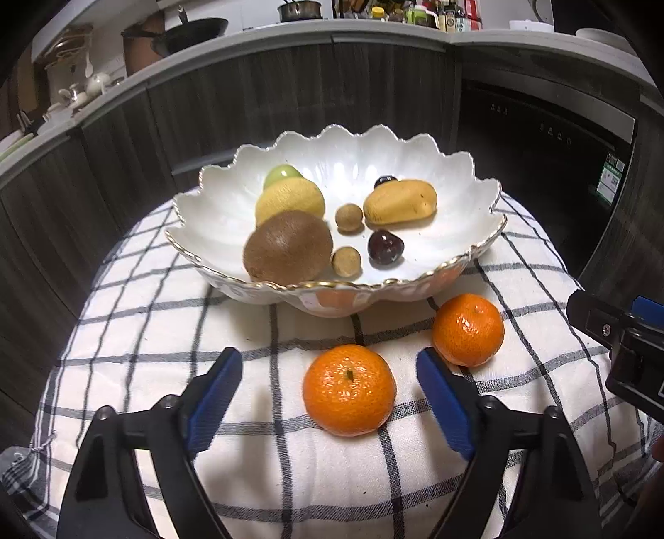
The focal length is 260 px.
For this image, determine the depth of the surface at x=163, y=338. (Unit: centimetres) Round it.
Its depth is about 17 cm.
Where along the depth axis is the surface at x=328, y=497, counting from the camera? (Unit: centimetres) Round it.
Approximately 9 cm.
What's the depth of the surface at x=314, y=274 in this frame? (Unit: centimetres) Round it.
Approximately 17 cm.
How far does the camera sit from the surface at x=293, y=455? (Unit: centimetres) Round it.
Estimated at 11 cm.
I want the one farther from the camera, the surface at x=228, y=429 or the surface at x=311, y=317.
The surface at x=311, y=317 is deeper.
What's the camera's distance to the surface at x=264, y=358? (Unit: centimetres) Round it.
16 cm, roughly.
Please give distance of the surface at x=314, y=274 from the surface at x=228, y=429. (Unit: centimetres) Round it.
Looks like 11 cm.
